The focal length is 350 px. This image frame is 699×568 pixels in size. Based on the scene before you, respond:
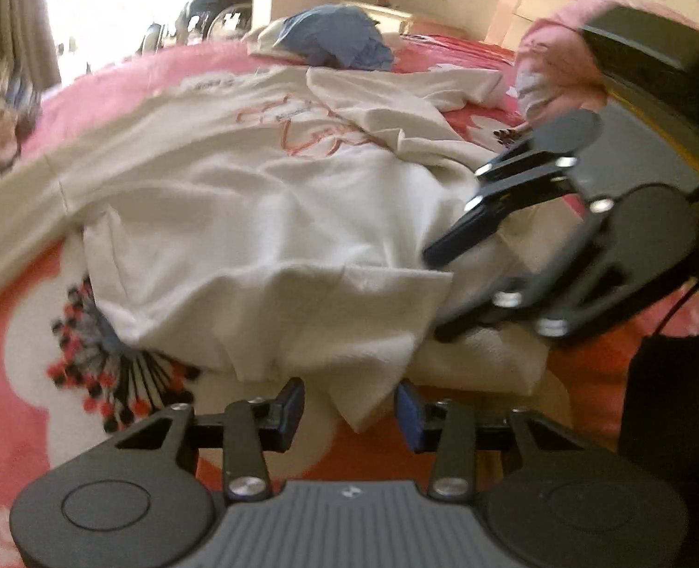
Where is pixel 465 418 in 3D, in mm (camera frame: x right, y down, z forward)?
(31, 36, 86)

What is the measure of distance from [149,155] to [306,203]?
0.193m

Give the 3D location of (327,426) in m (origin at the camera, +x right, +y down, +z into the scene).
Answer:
(-0.012, 0.075, 0.174)

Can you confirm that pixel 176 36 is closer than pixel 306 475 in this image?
No

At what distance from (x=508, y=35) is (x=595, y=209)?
5.388 feet

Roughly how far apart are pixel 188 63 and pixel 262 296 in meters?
0.689

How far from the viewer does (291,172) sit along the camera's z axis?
11.44 inches

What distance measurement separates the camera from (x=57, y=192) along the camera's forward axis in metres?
0.241

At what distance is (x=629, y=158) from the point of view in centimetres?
9.5

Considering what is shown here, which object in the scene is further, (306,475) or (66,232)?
(66,232)

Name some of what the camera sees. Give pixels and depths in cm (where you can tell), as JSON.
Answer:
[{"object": "white sweatshirt", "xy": [264, 210], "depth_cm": 25.9}, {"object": "blue garment", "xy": [342, 34], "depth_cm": 57.2}, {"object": "pink flowered bedspread", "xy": [26, 367]}]

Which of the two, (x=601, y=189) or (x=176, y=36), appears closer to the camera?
(x=601, y=189)

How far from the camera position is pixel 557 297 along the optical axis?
0.106 meters

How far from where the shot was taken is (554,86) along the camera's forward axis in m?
0.392

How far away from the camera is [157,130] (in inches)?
13.76

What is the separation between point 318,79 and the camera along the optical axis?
16.79 inches

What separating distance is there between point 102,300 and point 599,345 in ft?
1.218

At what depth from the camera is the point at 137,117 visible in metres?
0.376
